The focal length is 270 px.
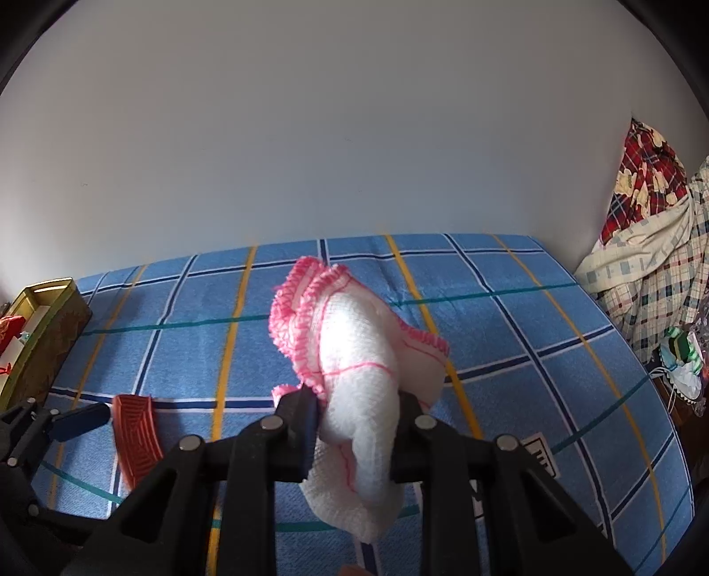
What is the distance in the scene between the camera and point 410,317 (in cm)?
21.3

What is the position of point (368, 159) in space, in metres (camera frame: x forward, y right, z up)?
(0.259, 0.023, 0.152)

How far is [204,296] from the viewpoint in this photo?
23.4 cm

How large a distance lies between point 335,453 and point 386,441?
28 mm

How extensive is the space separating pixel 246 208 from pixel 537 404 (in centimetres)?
32.9

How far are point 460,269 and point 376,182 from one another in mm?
131

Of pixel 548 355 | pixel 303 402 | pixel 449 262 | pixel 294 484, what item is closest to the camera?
pixel 303 402

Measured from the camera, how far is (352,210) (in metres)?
0.295

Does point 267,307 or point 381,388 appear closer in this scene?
point 381,388

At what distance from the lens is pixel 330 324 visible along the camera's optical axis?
0.104m

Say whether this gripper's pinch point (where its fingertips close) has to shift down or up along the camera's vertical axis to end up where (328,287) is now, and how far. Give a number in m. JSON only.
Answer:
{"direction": "up", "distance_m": 0.043}

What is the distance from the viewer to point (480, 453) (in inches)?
2.63

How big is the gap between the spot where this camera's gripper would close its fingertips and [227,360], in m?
0.102

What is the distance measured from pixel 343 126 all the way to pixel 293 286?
0.201 meters

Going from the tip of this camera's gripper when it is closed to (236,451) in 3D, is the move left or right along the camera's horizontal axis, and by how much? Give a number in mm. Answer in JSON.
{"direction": "left", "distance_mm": 32}

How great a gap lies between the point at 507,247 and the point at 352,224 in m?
0.207

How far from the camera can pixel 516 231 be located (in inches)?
13.37

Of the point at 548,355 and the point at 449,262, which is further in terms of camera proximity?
the point at 449,262

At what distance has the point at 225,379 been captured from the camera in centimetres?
16.8

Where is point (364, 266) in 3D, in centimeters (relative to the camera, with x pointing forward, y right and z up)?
(26.6, 1.8, 3.6)

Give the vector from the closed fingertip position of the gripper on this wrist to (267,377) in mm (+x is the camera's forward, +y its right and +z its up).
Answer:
(42, -54, -13)

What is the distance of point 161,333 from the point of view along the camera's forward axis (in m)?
0.197

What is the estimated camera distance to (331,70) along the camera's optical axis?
0.190 m

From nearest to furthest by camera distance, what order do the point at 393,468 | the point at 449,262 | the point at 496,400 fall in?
the point at 393,468 < the point at 496,400 < the point at 449,262

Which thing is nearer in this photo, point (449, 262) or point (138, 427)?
point (138, 427)

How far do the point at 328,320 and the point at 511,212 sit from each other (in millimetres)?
348

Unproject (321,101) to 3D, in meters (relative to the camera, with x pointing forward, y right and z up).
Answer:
(0.211, -0.025, 0.198)
